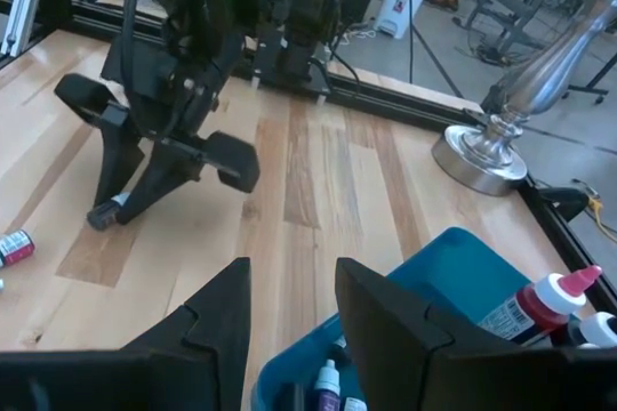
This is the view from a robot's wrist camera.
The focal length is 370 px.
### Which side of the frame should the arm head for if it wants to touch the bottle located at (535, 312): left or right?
right

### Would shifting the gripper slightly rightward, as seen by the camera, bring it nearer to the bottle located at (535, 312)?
yes

